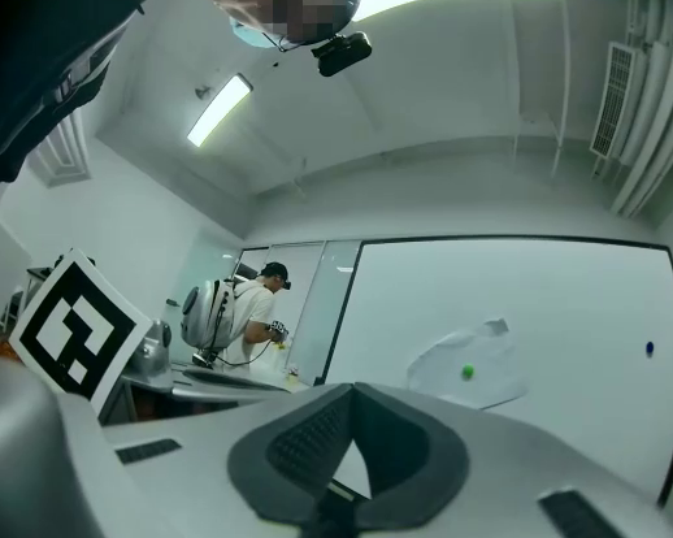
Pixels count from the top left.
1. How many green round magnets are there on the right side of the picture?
There is one green round magnet.
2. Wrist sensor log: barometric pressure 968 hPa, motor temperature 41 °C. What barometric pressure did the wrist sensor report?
The wrist sensor reported a barometric pressure of 968 hPa.
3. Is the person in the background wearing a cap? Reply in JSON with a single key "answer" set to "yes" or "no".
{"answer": "yes"}
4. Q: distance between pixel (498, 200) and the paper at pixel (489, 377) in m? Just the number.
1.81
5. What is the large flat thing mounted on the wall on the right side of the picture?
It is a whiteboard.
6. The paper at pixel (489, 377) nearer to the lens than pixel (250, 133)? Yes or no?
Yes
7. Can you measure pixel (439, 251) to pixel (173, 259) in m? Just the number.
3.60
